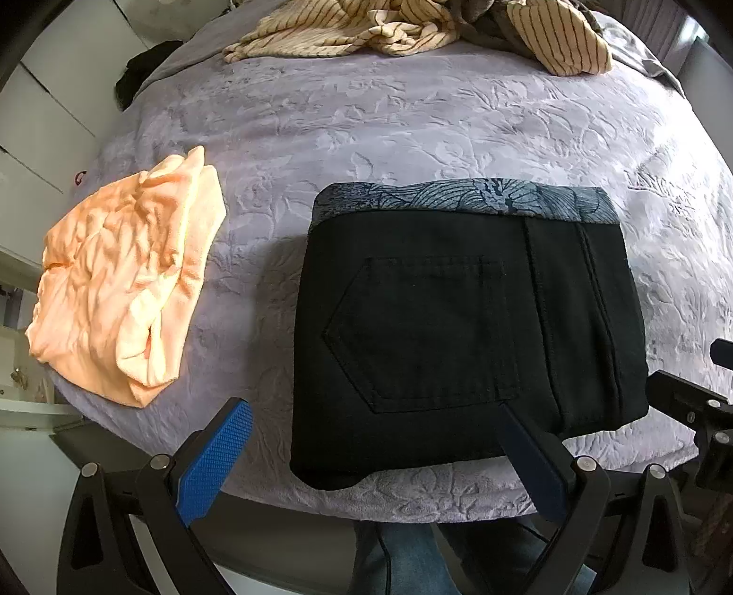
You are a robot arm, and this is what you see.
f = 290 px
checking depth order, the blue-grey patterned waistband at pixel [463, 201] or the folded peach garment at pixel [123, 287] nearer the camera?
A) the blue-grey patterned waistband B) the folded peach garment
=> A
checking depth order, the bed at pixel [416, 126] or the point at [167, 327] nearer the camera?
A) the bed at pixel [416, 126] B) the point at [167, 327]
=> B
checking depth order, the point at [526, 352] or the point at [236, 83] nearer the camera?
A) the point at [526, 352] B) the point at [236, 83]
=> A
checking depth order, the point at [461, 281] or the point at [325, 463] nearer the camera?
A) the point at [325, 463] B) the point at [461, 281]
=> A
